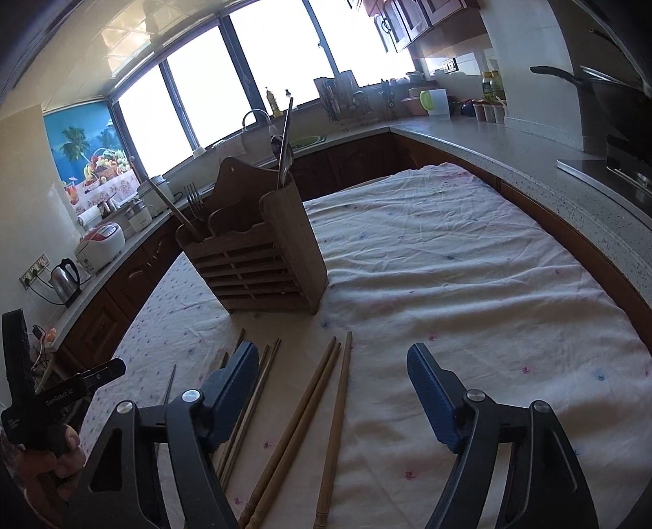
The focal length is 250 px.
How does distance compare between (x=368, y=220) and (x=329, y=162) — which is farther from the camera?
(x=329, y=162)

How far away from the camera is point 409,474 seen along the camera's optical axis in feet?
0.403

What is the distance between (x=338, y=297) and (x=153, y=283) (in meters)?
1.320

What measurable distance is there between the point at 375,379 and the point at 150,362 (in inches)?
13.27

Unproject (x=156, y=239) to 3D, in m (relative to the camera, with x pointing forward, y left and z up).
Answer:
(1.222, 1.044, 0.242)

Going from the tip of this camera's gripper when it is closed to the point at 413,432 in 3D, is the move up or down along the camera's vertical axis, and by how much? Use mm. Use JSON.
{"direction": "down", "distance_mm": 72}

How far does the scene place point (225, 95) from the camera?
150.6cm

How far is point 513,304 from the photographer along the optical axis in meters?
0.191

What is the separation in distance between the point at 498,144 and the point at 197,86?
2.242m

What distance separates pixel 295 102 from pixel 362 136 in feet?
2.835

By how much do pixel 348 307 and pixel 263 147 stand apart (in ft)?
5.752

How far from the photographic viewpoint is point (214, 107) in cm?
156.1

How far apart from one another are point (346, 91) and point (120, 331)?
1.833 m

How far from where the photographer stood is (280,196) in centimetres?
22.7

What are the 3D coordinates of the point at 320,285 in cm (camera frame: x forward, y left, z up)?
(29.7, 1.2, -0.7)

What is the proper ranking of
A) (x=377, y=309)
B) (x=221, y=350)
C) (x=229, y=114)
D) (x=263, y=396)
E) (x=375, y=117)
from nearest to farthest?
(x=263, y=396) → (x=377, y=309) → (x=221, y=350) → (x=375, y=117) → (x=229, y=114)

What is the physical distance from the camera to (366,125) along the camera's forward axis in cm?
133.1

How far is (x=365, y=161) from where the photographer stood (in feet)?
3.959

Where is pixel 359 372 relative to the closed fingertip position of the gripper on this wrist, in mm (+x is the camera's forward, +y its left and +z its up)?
(74, -23, -43)

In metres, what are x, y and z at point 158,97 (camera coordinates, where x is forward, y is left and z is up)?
(1.390, 1.550, 1.634)

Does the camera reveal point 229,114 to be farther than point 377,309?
Yes

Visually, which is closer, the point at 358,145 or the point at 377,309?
the point at 377,309

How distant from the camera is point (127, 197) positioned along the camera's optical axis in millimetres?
1610

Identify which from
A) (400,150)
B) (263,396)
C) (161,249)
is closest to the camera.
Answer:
(263,396)

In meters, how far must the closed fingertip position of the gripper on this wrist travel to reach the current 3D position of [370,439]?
0.087

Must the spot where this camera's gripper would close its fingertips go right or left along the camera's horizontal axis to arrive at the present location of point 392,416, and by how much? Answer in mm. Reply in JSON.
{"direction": "right", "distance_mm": 44}

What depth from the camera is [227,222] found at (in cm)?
25.2
